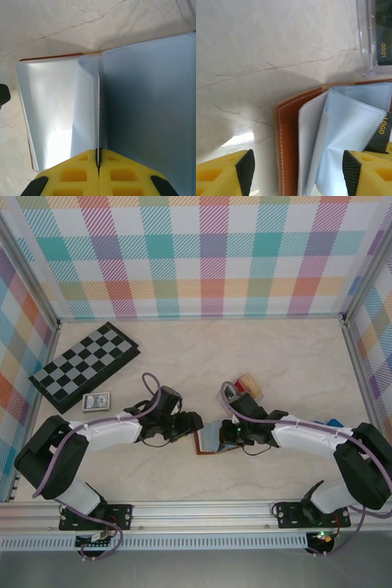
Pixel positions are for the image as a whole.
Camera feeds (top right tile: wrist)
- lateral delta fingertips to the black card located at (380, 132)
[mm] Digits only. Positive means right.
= 72
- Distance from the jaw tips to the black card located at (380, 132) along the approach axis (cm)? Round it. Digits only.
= 4
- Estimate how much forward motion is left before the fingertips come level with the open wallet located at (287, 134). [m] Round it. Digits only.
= 0.03
